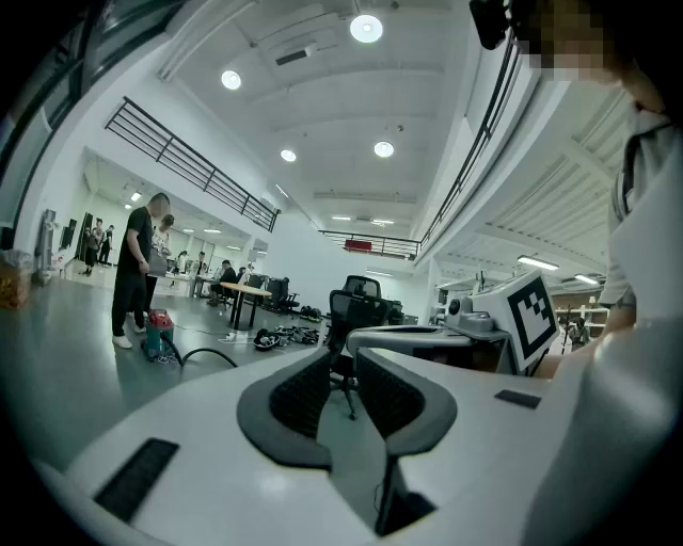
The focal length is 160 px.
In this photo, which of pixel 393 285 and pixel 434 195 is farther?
pixel 393 285

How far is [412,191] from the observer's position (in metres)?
6.443

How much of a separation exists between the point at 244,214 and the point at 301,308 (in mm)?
3871

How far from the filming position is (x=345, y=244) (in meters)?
7.428

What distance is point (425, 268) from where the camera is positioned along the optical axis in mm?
5329

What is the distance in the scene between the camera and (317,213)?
32.419 ft

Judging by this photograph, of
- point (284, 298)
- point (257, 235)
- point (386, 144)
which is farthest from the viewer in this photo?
point (257, 235)

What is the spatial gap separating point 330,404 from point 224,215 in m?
5.506

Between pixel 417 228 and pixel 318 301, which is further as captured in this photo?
pixel 417 228

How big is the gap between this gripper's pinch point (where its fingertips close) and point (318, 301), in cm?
531.6

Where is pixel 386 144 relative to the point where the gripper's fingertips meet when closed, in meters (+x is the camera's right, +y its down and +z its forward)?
(1.210, -3.402, 3.479)

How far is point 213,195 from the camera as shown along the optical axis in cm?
379.3

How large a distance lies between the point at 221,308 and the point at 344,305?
379.5 centimetres

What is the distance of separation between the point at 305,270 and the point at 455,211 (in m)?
4.653

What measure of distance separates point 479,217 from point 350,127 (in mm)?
4769

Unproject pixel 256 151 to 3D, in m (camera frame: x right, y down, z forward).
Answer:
(-3.095, -4.345, 4.765)

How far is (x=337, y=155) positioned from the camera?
5.537 meters

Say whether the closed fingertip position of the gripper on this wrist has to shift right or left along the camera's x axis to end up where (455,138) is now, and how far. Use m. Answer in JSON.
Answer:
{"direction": "right", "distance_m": 2.755}

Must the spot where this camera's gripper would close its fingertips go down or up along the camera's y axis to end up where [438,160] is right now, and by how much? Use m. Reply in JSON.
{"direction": "up", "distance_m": 3.272}

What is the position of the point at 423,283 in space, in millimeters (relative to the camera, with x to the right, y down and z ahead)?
(3792, 609, 7004)

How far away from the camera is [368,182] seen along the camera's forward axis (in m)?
6.769

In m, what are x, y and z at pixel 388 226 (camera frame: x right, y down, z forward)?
(2.981, -2.709, 9.676)

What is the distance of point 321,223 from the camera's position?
10.252m

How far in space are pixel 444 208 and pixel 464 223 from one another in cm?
205.4

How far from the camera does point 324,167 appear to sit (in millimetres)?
6406

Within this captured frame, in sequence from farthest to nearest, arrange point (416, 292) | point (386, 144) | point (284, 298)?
point (416, 292)
point (284, 298)
point (386, 144)

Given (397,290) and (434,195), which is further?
(397,290)
